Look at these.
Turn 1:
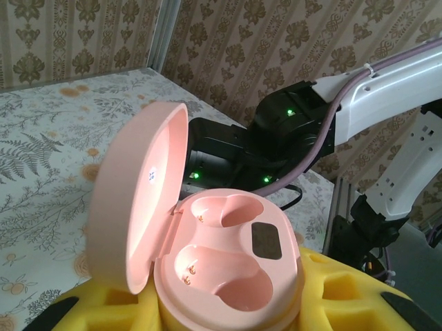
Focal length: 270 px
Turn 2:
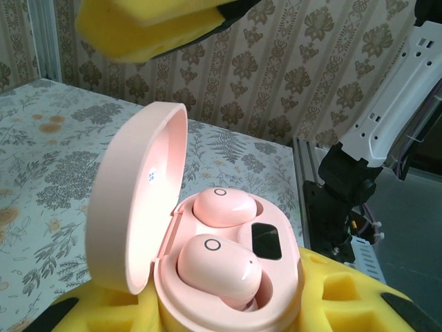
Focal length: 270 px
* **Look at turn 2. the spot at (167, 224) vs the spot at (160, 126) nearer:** The spot at (160, 126)
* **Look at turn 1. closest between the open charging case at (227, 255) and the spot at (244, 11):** The open charging case at (227, 255)
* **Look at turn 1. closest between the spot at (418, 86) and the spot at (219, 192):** The spot at (219, 192)
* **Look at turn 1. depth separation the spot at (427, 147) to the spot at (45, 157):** 6.9 centimetres
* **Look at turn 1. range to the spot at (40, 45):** 58.2 centimetres
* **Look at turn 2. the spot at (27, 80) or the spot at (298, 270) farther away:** The spot at (27, 80)
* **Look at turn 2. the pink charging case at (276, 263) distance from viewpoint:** 7.0 centimetres
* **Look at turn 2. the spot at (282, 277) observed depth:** 6.7 centimetres
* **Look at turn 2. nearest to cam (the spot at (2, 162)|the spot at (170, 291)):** The spot at (170, 291)
